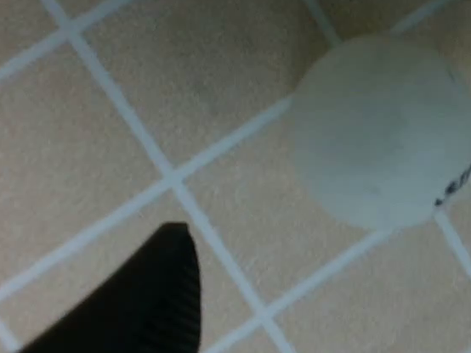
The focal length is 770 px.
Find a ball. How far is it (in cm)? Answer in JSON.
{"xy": [384, 109], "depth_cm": 14.2}
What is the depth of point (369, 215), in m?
0.15
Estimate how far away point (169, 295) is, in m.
0.10
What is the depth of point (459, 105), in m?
0.15
